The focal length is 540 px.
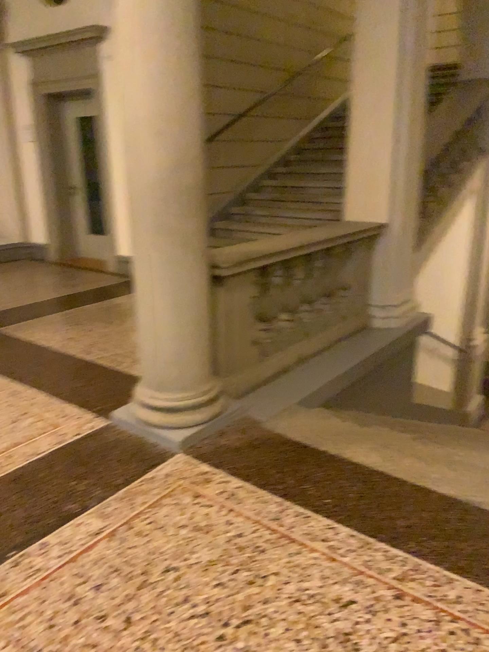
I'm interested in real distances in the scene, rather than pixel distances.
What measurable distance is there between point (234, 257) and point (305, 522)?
1468mm

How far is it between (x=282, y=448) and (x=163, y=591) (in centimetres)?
104

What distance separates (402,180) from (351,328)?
49.9 inches

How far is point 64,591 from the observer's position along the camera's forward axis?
73.8 inches

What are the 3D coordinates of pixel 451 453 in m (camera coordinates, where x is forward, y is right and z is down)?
(2.69, 1.03, 0.67)

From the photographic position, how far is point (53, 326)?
467cm

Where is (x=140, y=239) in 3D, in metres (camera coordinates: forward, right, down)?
(2.66, -0.51, -0.39)

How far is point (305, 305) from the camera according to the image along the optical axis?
3.85m

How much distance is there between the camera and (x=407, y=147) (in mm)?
4316

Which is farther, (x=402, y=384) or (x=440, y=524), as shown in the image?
(x=402, y=384)

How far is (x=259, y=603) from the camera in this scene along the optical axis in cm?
182

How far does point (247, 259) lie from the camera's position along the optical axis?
313cm

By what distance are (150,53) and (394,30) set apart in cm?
250

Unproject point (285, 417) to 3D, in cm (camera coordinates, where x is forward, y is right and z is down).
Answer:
(306, 24, 56)

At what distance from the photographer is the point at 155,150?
8.22 feet

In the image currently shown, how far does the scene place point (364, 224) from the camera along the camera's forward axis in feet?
14.2

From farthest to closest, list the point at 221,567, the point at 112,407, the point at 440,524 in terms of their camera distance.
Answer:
1. the point at 112,407
2. the point at 440,524
3. the point at 221,567

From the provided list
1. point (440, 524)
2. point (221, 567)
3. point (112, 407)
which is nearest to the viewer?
point (221, 567)

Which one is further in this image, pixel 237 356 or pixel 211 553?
pixel 237 356

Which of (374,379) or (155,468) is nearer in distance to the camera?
(155,468)

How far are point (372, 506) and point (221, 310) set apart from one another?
132 cm

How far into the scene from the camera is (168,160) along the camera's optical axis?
2.52 metres

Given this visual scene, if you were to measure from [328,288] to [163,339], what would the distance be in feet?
5.43
